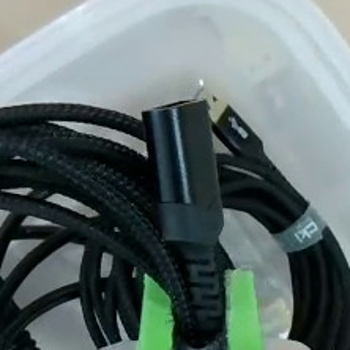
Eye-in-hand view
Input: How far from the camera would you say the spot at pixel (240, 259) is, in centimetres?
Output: Approximately 24.7 centimetres
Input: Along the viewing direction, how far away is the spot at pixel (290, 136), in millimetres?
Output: Approximately 235 millimetres
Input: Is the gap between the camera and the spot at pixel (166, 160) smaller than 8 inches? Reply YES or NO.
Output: YES
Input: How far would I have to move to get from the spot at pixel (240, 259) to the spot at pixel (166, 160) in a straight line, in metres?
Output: Approximately 0.133 metres
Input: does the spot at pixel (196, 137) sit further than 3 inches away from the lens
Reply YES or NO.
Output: YES
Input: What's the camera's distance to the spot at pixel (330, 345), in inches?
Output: Approximately 8.4 inches
